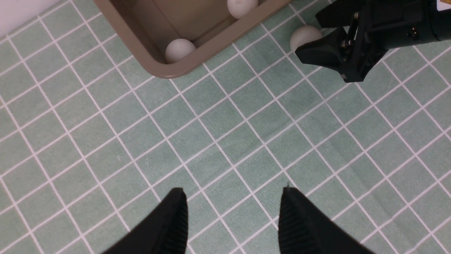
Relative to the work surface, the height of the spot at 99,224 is 0 millimetres.
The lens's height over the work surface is 384 millimetres.
